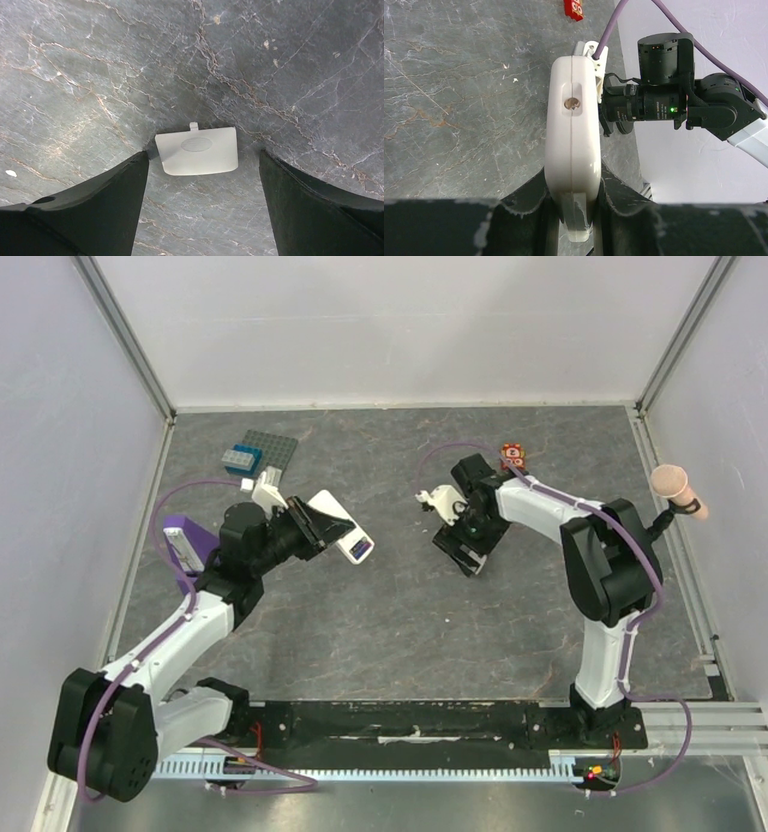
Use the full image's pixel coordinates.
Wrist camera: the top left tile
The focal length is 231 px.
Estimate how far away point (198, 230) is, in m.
0.211
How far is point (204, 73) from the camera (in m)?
0.117
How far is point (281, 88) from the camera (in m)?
0.122
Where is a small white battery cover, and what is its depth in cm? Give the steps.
Pixel: (197, 151)
Opposite edges: (159, 151), (236, 145)
Apparent span = √((236 − 159)² + (151 − 145)²) = 77 px
True span ≈ 4.9 cm
Depth = focal length × true span / apparent span = 231 × 4.9 / 77 = 14.7 cm
